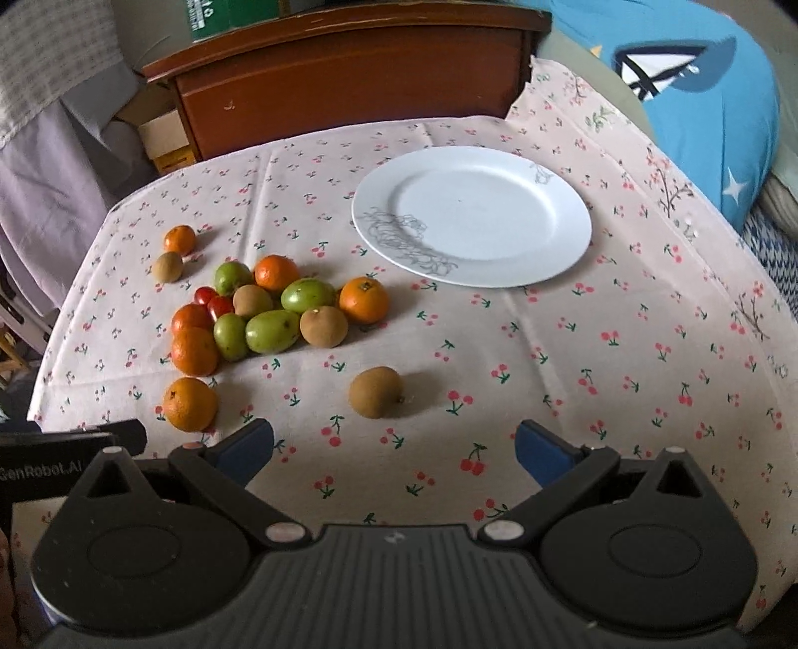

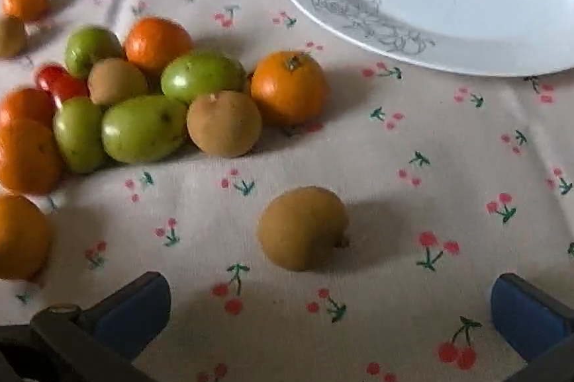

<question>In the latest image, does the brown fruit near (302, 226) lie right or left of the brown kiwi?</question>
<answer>right</answer>
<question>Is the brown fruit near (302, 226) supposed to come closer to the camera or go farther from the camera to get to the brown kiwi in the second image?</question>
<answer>farther</answer>
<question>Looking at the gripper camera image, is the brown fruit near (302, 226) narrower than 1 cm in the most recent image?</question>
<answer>No.</answer>
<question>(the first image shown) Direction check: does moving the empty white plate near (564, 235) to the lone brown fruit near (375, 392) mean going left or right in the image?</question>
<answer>left</answer>
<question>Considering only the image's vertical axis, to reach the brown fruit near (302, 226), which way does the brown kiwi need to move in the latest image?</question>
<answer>down</answer>
